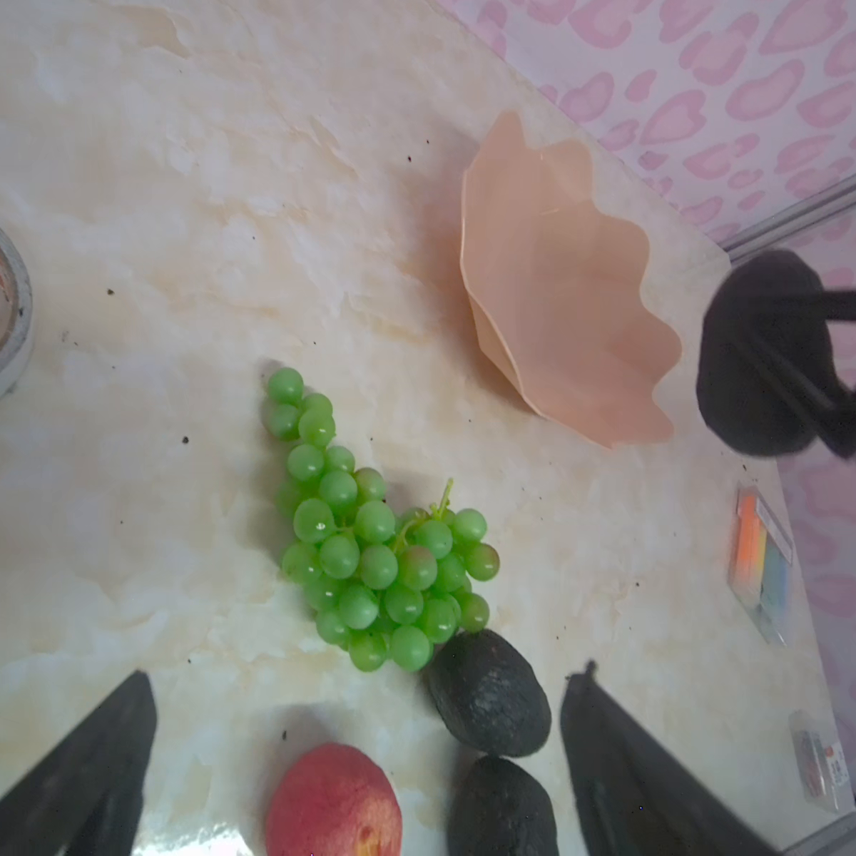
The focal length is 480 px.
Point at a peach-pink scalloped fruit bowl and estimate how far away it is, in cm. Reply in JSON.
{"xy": [554, 260], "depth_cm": 42.8}
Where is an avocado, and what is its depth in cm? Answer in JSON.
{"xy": [483, 685], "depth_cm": 23.3}
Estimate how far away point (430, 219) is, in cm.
37.6
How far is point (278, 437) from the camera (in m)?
0.25
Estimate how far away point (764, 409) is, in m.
0.22
